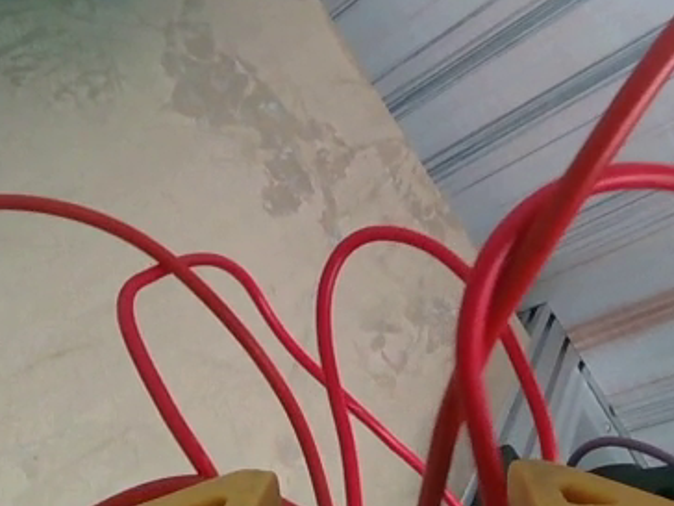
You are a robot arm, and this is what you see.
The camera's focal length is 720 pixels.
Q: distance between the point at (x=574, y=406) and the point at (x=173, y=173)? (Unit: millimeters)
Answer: About 460 mm.
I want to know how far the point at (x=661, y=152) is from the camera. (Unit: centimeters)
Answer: About 62.2 cm.
